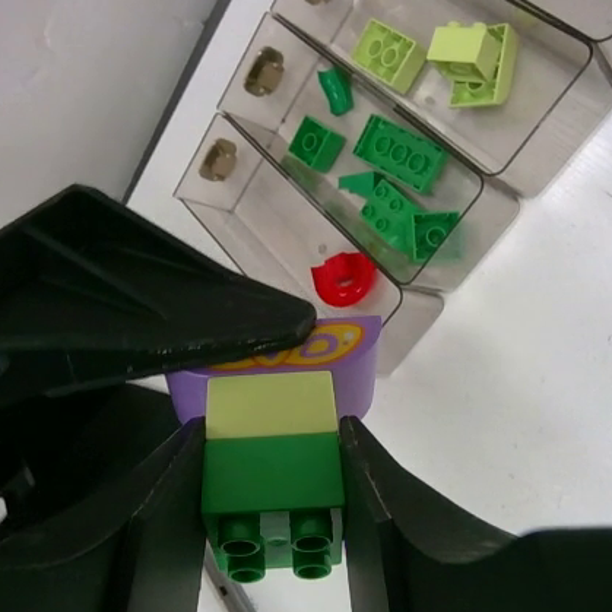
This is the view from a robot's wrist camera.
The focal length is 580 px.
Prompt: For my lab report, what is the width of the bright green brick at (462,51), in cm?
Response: 4.2 cm.

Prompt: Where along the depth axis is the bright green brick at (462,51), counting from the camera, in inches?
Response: 12.9 in.

